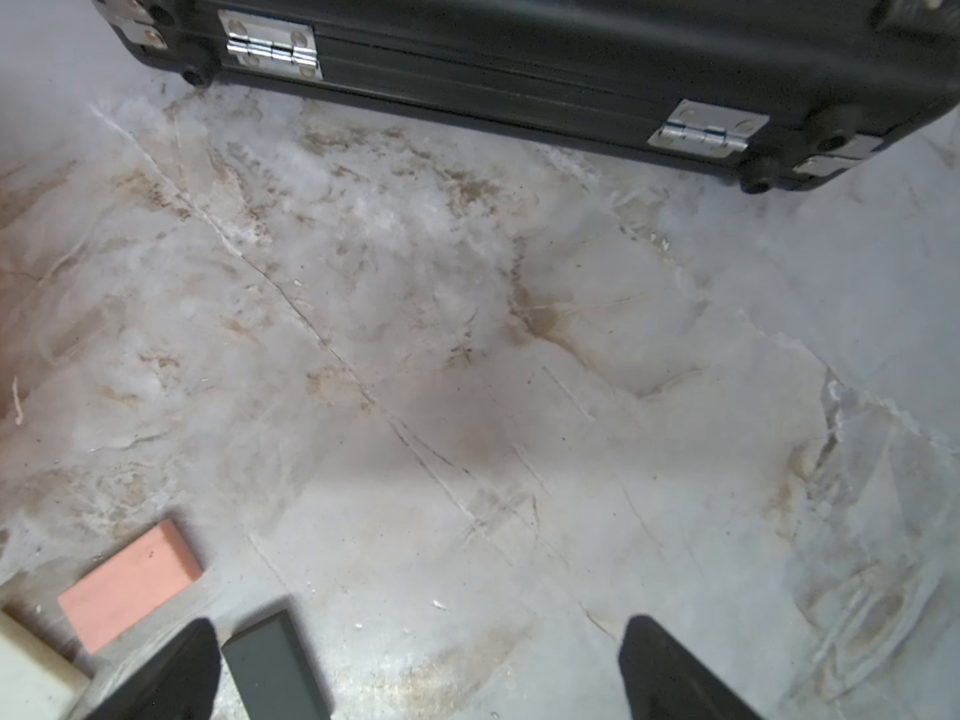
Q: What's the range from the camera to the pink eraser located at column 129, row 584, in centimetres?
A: The depth of the pink eraser located at column 129, row 584 is 16.6 cm.
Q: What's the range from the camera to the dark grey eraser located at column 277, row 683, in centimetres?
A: The depth of the dark grey eraser located at column 277, row 683 is 16.5 cm.
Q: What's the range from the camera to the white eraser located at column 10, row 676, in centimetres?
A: The depth of the white eraser located at column 10, row 676 is 16.1 cm.
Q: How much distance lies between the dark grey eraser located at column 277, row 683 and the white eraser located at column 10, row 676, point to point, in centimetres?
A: The estimated distance from the white eraser located at column 10, row 676 to the dark grey eraser located at column 277, row 683 is 9.6 cm.
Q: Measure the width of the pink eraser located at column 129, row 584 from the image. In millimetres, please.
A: For the pink eraser located at column 129, row 584, the width is 24 mm.
